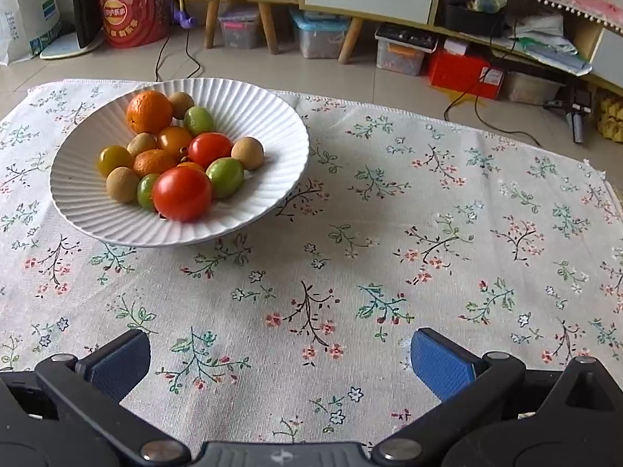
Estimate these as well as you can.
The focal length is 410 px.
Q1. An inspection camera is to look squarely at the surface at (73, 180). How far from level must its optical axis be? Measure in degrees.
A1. 61

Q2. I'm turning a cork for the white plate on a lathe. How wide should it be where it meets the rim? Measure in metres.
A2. 0.194

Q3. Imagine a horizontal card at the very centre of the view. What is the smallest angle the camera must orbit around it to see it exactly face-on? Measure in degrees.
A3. 40

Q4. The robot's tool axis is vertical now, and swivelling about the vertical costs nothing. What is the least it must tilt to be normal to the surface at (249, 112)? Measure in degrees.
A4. 29

